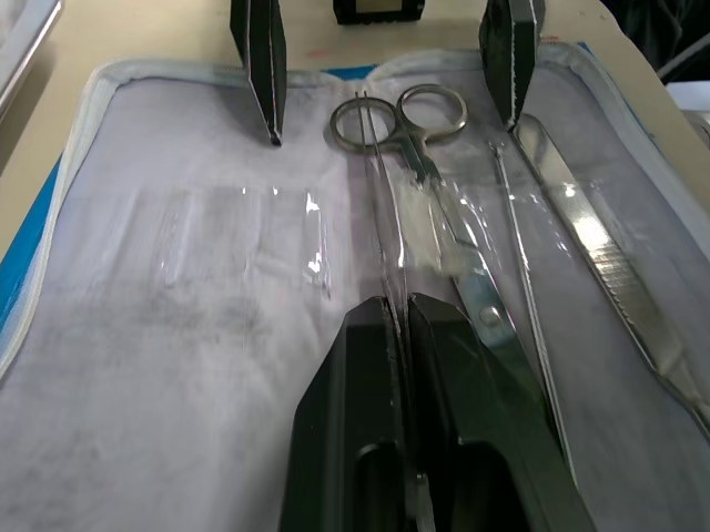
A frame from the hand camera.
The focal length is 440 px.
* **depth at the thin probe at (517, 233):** 11.8 cm
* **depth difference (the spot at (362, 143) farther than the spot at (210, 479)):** 6.0 cm
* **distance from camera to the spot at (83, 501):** 7.8 cm
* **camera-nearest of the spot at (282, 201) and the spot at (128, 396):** the spot at (128, 396)
